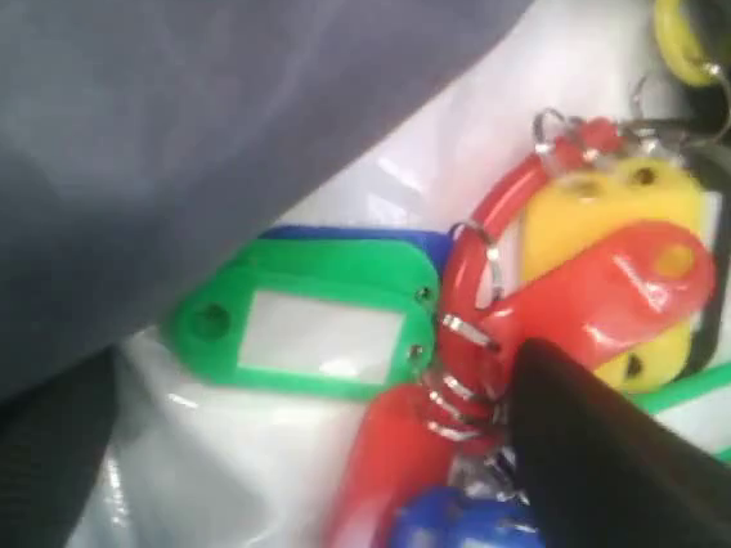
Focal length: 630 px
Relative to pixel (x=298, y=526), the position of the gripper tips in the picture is higher.
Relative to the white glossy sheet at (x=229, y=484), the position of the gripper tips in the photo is higher.
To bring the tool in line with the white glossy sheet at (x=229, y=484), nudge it left.
